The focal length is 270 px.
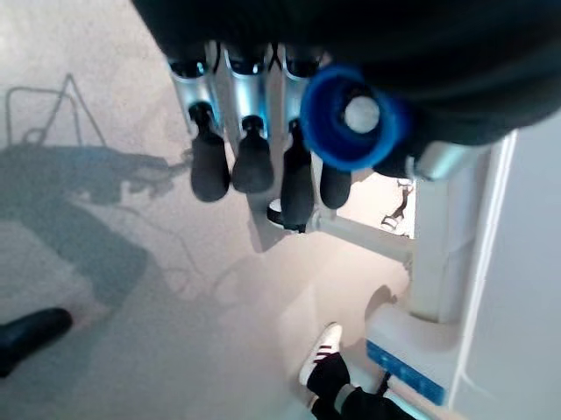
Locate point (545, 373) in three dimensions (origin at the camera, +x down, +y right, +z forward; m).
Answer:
(0.152, 0.258, 0.268)

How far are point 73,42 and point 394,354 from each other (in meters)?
0.66

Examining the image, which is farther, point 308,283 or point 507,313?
point 308,283

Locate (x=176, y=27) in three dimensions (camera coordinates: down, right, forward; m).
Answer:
(-0.052, -0.030, 0.075)

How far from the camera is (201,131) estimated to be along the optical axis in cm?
11.0

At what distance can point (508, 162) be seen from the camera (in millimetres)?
214

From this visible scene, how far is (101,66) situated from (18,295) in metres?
0.39

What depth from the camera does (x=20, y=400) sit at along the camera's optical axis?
45.7cm

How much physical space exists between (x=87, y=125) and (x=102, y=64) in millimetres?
99

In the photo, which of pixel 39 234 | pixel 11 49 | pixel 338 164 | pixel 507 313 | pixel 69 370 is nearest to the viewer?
pixel 338 164

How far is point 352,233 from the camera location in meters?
0.60

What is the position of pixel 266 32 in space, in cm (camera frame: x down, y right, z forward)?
(-4.7, -0.5, 7.0)

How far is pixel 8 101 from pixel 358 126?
0.53 metres

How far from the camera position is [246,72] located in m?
0.11

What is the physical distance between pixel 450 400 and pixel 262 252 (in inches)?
20.08

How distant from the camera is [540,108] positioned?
0.178ft

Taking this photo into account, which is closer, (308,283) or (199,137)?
(199,137)

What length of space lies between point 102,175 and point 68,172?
4.5cm

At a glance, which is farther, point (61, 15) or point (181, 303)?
point (181, 303)

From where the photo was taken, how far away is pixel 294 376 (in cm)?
101.3

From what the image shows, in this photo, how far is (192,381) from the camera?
0.70m

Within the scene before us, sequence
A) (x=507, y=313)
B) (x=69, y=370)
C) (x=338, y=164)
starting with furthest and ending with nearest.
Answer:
(x=69, y=370) → (x=507, y=313) → (x=338, y=164)

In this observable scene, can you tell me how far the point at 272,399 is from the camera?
0.95m
